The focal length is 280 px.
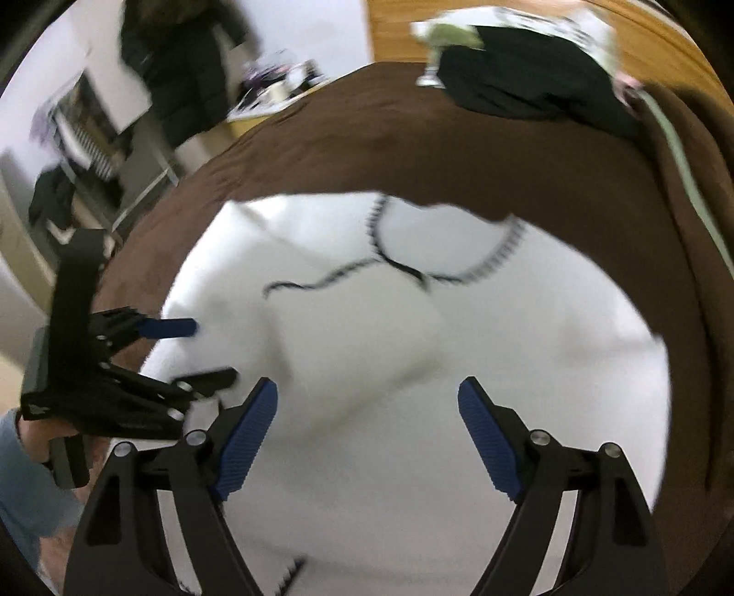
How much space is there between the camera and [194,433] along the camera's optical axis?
70mm

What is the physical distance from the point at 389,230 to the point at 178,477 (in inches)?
10.86

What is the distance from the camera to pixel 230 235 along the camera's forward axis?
327 millimetres

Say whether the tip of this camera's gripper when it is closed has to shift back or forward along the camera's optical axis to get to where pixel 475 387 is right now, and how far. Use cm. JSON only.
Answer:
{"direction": "back", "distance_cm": 2.8}

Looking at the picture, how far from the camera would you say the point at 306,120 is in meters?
0.520

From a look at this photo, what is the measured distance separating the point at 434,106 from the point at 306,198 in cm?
38.9

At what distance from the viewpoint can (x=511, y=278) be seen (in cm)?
23.4

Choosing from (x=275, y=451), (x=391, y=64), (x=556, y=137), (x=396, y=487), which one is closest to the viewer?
(x=396, y=487)

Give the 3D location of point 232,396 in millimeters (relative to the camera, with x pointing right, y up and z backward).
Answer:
(-115, -81, -218)

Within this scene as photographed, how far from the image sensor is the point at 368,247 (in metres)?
0.280

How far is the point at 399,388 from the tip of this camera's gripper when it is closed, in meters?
0.081

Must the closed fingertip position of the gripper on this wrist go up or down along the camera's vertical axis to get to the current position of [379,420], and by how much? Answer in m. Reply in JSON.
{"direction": "down", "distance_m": 0.048}

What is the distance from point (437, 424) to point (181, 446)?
6.46 inches

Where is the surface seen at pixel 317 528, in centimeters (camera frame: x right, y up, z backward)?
(-3.4, -16.1, -15.3)

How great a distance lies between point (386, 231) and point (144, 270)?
0.376m

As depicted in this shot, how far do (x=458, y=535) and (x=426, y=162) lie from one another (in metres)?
0.427

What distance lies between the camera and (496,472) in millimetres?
71

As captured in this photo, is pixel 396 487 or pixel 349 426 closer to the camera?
pixel 396 487

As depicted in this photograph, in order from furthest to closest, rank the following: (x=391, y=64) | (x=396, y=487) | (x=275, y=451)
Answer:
(x=391, y=64), (x=275, y=451), (x=396, y=487)

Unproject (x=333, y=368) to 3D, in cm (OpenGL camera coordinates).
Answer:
(-2.5, -5.1, -21.9)

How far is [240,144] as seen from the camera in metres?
0.518

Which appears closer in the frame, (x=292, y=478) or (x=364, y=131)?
(x=292, y=478)

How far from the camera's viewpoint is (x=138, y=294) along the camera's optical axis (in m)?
0.321

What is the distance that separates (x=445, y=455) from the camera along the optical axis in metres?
0.168

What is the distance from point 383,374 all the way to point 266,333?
113mm

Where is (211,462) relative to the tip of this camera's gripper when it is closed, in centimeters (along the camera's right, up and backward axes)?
(-4.5, -0.9, 6.7)
